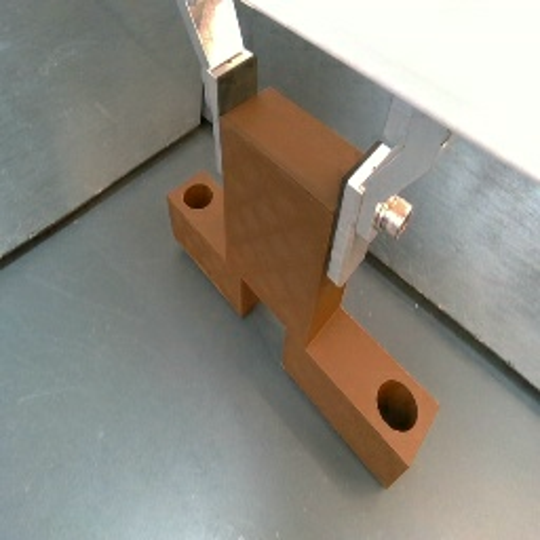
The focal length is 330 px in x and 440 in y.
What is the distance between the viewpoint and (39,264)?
0.234 metres

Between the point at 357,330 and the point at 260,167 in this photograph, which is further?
the point at 357,330

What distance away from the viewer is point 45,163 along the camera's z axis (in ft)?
0.792

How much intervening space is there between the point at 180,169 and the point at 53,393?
163 mm

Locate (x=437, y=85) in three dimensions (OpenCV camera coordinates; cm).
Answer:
(3.4, -2.7, 6.4)

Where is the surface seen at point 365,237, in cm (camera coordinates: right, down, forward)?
(3.6, -0.9, 11.7)

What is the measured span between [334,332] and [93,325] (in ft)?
0.494

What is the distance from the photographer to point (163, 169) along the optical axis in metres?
0.287

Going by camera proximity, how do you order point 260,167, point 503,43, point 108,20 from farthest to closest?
point 108,20, point 260,167, point 503,43

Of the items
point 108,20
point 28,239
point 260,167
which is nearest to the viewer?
point 260,167

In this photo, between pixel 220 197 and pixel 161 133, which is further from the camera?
pixel 161 133

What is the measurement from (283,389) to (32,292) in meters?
0.176

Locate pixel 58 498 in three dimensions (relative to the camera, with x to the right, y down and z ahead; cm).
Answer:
(-10.2, 8.4, 16.2)

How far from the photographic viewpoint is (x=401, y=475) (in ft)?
0.559

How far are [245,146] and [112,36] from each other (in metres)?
0.196

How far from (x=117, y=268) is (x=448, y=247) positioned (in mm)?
223

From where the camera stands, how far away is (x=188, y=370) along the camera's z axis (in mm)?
197

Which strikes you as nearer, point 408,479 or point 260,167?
point 260,167

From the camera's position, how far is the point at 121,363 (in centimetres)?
19.8

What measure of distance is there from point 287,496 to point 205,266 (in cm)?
11.7

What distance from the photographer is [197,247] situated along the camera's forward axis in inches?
9.12

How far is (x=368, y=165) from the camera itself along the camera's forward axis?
0.113m

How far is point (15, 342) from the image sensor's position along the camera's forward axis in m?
0.203
